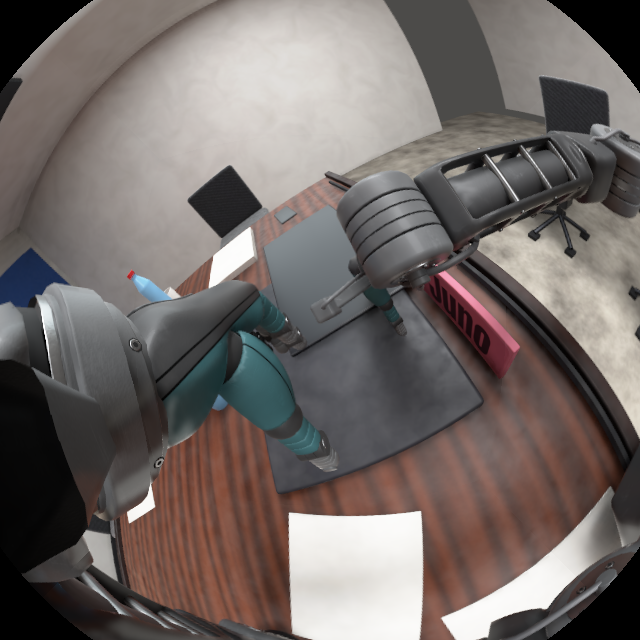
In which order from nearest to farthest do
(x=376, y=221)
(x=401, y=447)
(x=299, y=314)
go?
(x=376, y=221), (x=401, y=447), (x=299, y=314)

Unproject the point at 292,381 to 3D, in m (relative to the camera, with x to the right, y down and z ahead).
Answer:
(-0.049, 0.110, 0.412)

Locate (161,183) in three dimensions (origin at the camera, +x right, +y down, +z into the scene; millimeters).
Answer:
(-2000, -1723, 2163)

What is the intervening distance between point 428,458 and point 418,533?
0.107 meters

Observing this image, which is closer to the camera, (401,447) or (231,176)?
(401,447)

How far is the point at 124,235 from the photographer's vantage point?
2364 mm

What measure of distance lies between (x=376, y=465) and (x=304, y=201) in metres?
0.951

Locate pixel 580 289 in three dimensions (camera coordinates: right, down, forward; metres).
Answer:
(1.444, -0.169, 0.724)

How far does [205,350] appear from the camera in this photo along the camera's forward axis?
0.066 meters

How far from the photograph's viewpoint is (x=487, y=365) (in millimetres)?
278

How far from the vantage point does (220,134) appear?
203.7cm

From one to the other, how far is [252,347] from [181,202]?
331.8 centimetres

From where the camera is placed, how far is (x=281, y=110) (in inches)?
80.37

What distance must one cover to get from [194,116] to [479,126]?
4.098 metres

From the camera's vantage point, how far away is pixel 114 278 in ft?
8.769

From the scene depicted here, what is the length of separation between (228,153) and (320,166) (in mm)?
1215

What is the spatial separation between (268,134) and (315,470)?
10.523 feet

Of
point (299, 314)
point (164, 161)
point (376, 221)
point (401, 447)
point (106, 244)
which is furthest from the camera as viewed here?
point (106, 244)

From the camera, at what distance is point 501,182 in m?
0.123

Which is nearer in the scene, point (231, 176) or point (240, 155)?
point (231, 176)

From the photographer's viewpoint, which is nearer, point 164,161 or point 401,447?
point 401,447

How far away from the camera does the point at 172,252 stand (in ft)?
9.304

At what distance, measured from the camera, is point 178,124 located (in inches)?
68.81
